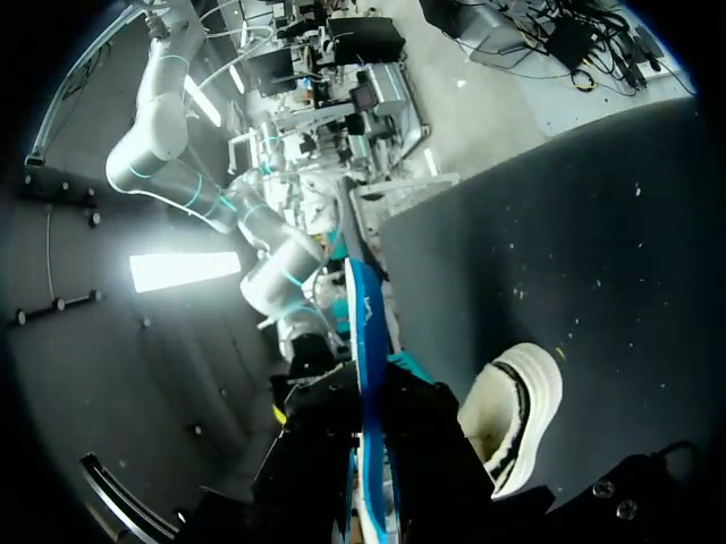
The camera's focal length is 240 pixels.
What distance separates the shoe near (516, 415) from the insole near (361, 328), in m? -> roughly 0.156 m
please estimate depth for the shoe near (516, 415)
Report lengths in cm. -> roughly 14.0 cm
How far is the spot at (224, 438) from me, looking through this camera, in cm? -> roughly 238.6 cm
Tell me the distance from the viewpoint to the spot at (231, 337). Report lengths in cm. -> roughly 349.9 cm
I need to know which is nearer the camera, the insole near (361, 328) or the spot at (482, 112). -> the insole near (361, 328)
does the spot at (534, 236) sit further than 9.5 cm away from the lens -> yes
